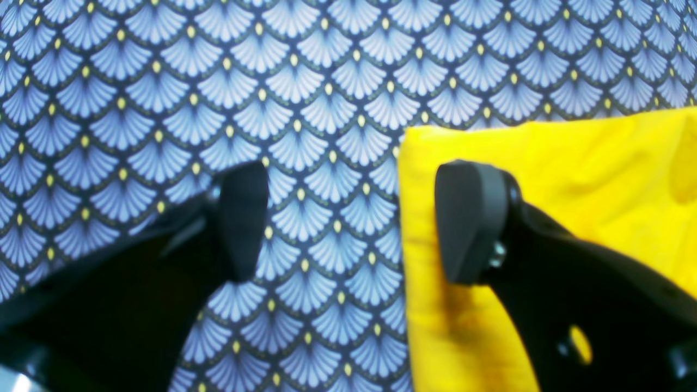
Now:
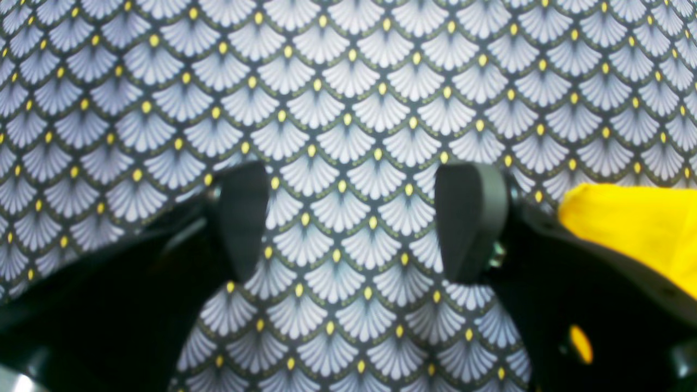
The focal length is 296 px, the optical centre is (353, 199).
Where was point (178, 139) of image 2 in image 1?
[17, 143]
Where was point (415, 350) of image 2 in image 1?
[289, 321]
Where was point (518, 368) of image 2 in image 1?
[393, 323]
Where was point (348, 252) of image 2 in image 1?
hidden
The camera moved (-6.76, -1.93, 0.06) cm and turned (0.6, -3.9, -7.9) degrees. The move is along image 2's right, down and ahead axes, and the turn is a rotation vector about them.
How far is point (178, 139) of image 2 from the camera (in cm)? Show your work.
Match in image 1: (17, 143)
Lens distortion: too large to triangulate
Depth by eye ≈ 17.2 cm
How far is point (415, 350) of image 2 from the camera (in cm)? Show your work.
Match in image 1: (289, 321)
Lens distortion: small
Without the rotation = (289, 321) rotated by (-0.6, 3.9, 7.9) degrees = (293, 314)
Parallax in x = 293 - 415 = -122 px
Pixels from centre = 293 - 353 = -60 px
Depth = (focal length × move right - pixels from centre × move ahead) / parallax = (296 × (-6.76) - (-60) × 0.06) / (-122) = (-2000.96 - (-3.6)) / (-122) = -1997.36 / (-122) = 16.4 cm
